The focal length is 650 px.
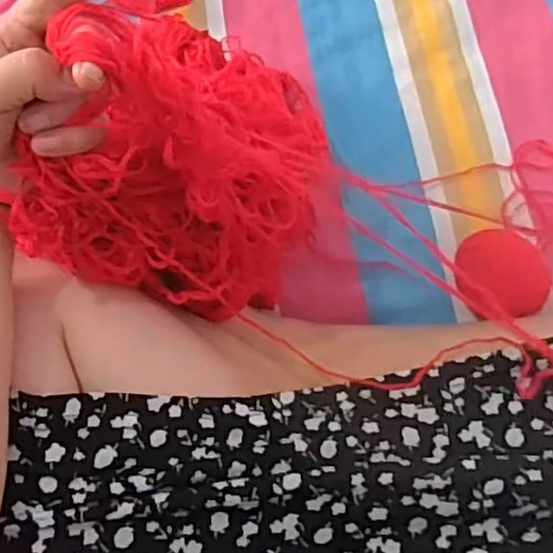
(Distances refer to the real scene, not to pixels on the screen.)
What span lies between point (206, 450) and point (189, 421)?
2.0 centimetres

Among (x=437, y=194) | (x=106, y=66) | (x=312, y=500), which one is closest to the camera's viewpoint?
(x=106, y=66)

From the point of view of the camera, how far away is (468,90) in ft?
1.811

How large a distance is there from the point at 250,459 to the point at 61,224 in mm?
166

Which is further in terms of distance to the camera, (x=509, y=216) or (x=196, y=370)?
(x=509, y=216)

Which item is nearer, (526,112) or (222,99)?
(222,99)

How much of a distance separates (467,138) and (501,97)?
0.164 feet

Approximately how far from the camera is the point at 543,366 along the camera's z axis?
410 mm

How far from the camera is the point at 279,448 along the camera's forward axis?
0.384m

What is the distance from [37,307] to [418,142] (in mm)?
342

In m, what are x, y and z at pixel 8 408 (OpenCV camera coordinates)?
(-0.130, 0.064, 0.309)

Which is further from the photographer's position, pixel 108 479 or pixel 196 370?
pixel 196 370

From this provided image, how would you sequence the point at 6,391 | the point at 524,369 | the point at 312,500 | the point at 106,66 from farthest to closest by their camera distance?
the point at 524,369 → the point at 312,500 → the point at 6,391 → the point at 106,66

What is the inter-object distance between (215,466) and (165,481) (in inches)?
1.14

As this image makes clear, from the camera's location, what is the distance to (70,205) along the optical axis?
12.41 inches

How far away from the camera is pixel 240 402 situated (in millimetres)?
389

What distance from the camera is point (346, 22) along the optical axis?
55.2 cm

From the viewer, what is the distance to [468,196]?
54.2 cm

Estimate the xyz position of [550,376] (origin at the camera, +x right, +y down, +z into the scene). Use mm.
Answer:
(153, 54, 406)

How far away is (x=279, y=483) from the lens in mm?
354

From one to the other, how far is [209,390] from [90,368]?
0.070m

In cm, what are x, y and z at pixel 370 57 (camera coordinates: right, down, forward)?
(7.8, -18.6, 55.0)

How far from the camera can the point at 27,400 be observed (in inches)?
12.42
